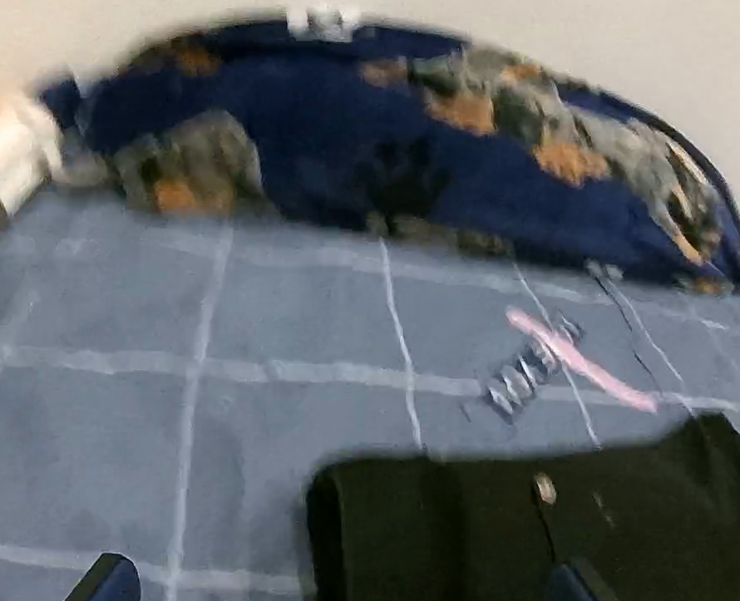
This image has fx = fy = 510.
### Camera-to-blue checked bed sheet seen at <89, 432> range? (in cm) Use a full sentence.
In this image, the depth of the blue checked bed sheet seen at <89, 432> is roughly 22.5 centimeters.

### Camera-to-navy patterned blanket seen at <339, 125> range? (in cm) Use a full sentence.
In this image, the depth of the navy patterned blanket seen at <339, 125> is roughly 39.7 centimeters.

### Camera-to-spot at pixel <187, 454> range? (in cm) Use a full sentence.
In this image, the depth of the spot at pixel <187, 454> is roughly 22.9 centimeters.

